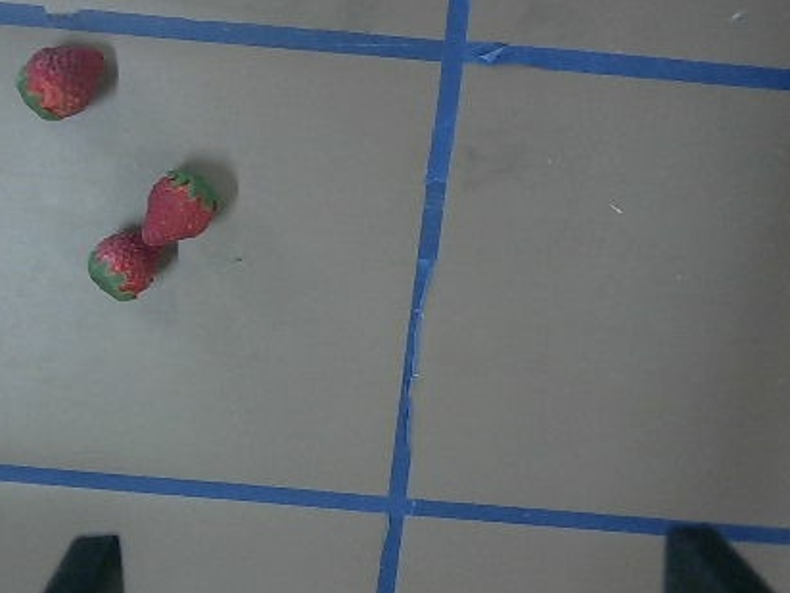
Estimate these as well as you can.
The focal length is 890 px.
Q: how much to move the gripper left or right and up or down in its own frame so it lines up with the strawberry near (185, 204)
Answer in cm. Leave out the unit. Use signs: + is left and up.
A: (+7.6, +4.5)
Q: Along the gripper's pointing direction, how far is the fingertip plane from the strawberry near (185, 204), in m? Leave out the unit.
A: 0.248
